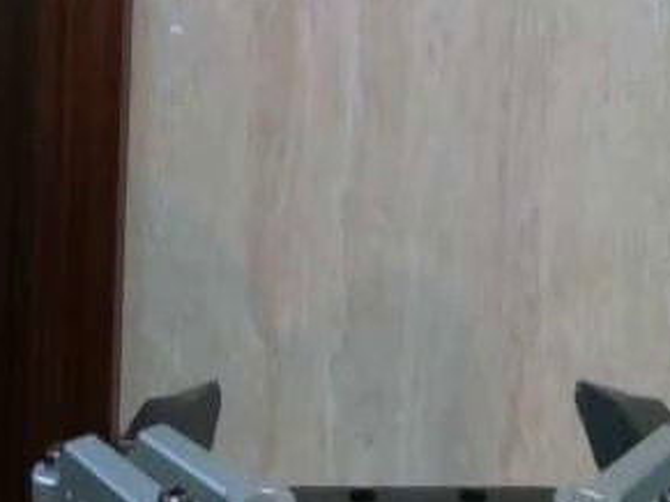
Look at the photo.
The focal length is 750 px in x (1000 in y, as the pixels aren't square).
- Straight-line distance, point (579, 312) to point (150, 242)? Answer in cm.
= 27.0
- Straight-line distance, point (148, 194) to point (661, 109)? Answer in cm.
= 32.5
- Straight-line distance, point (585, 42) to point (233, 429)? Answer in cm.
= 28.7
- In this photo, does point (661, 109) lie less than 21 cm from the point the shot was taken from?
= Nope
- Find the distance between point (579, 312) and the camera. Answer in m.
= 0.470
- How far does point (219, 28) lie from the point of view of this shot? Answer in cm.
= 45.8
